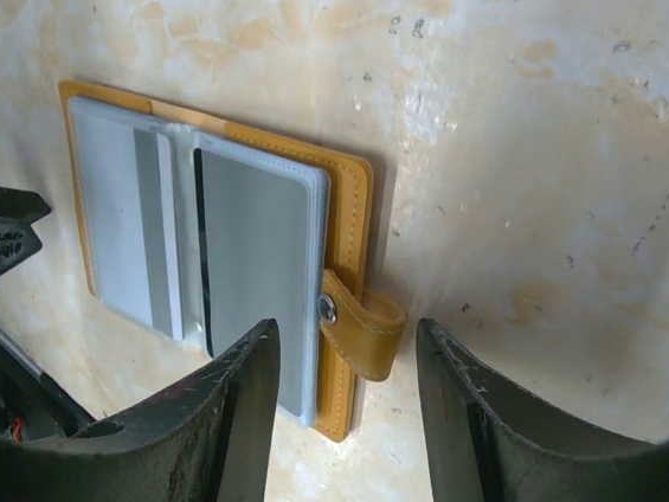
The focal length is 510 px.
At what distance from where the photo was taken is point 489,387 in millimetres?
93

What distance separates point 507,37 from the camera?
0.369ft

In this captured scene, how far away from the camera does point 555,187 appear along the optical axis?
0.115m

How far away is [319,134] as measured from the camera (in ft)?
0.502

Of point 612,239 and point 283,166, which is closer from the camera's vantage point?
point 612,239

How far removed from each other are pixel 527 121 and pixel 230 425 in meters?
0.090

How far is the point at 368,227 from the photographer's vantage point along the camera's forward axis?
146mm

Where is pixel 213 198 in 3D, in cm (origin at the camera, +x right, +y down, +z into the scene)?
(-4.0, -1.8, 17.6)

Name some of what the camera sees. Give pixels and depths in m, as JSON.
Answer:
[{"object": "pale blue card", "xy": [110, 210], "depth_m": 0.217}, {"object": "grey card", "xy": [258, 243], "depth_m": 0.167}]

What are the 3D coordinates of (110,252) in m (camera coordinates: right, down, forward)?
(-0.097, 0.001, 0.227)

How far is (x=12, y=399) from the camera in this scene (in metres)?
0.384

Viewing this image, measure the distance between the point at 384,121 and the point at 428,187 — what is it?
22mm

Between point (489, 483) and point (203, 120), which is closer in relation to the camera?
point (489, 483)

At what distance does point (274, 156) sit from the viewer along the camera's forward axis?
0.154 meters

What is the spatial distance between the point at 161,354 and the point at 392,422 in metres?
0.133

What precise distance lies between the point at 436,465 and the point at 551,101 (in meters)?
0.084

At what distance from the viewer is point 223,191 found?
0.171m
